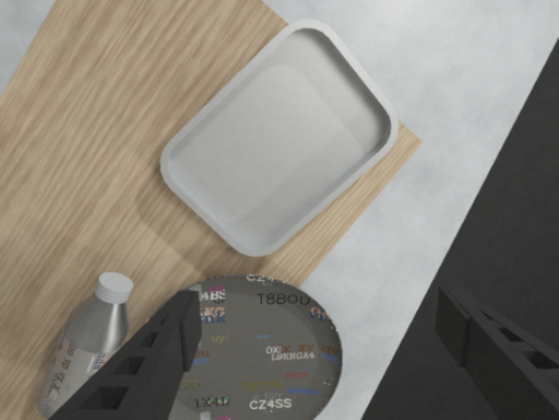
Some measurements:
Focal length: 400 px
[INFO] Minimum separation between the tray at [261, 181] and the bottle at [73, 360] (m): 0.09
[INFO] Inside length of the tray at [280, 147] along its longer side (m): 0.17
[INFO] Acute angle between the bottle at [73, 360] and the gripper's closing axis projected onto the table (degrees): 63
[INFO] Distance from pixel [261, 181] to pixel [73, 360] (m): 0.23
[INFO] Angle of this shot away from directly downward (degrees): 19
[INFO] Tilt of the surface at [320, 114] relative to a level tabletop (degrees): 0
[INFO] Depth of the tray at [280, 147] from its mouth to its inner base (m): 0.02
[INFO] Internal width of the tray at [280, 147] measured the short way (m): 0.12
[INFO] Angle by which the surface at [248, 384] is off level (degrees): 0
